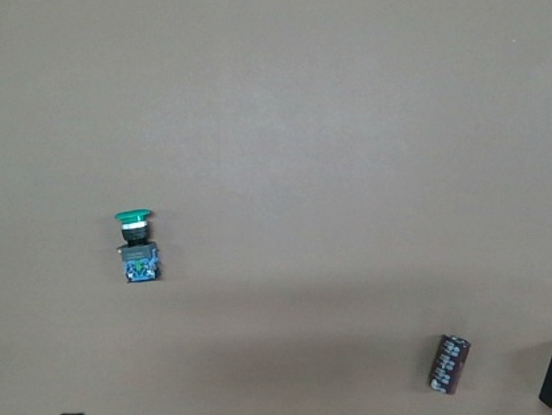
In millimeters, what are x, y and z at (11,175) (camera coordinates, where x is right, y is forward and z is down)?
(-305, 592, -36)

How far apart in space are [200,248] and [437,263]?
0.893 ft

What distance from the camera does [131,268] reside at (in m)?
0.563

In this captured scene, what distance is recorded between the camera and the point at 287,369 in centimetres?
59.0

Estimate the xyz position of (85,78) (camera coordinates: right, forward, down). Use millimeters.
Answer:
(-215, 588, -144)

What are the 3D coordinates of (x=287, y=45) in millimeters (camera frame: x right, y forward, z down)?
(13, 582, -178)

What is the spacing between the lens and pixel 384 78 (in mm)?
580

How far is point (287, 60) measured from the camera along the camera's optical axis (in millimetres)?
582

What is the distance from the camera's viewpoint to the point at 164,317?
0.592m

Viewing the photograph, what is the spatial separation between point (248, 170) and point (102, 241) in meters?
0.188

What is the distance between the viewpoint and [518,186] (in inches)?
22.80

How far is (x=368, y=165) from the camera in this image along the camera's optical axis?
0.583 metres

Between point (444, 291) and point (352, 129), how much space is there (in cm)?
21.2

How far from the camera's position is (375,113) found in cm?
58.1

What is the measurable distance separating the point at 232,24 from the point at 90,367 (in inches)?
16.87

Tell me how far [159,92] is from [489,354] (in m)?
0.484

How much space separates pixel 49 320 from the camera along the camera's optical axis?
595mm

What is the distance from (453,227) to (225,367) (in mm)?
309
